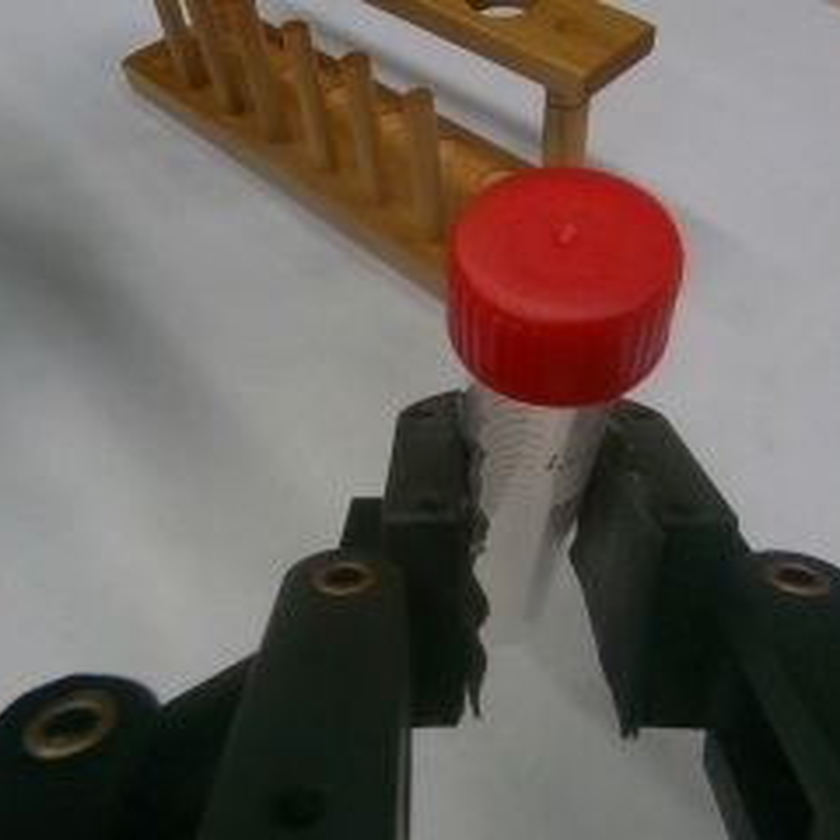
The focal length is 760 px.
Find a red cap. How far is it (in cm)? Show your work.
Location: (561, 243)
Opposite edges: (565, 169), (565, 404)
Apparent size = 404 - 169 = 235 px
True size: about 2.0 cm
Depth = focal length * true size / apparent size = 760 * 2.0 / 235 = 6.5 cm
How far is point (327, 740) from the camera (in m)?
0.05
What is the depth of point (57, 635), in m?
0.21
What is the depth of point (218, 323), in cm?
27.8
